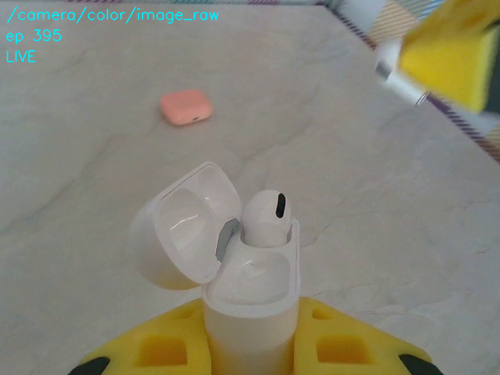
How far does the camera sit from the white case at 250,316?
Somewhere near 6.1 cm.
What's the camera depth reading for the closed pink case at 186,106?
Estimated at 39.2 cm.
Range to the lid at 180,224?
Depth: 7.6 cm.
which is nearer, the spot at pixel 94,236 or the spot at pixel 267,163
The spot at pixel 94,236 is closest.
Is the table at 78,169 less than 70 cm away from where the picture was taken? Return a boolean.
True
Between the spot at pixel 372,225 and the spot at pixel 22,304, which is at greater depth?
That's the spot at pixel 372,225.
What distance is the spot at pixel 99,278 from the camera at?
The camera is 26.5 cm from the spot at pixel 99,278.
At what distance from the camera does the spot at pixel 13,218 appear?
27.2 cm from the camera.
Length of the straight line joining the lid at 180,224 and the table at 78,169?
Looks like 28.6 cm.
